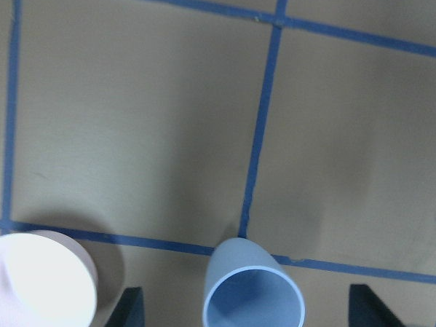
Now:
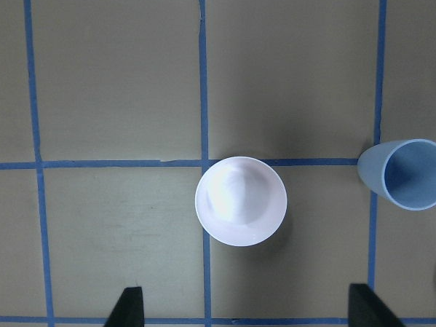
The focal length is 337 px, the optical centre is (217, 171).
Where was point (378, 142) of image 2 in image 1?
[244, 233]
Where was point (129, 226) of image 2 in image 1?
out of view
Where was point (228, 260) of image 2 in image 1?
out of view
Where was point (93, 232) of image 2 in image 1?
out of view
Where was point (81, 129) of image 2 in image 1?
out of view
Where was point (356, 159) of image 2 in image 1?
[211, 249]
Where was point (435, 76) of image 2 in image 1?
[329, 158]
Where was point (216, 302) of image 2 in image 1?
out of view
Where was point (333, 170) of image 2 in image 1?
[180, 258]
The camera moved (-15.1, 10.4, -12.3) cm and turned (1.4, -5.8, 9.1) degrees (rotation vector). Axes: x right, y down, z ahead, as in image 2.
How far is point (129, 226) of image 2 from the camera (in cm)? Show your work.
In image 1: out of view, so can't triangulate
Depth ≈ 49.5 cm
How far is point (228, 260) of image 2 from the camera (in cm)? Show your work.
In image 1: out of view, so can't triangulate
Depth ≈ 49.6 cm
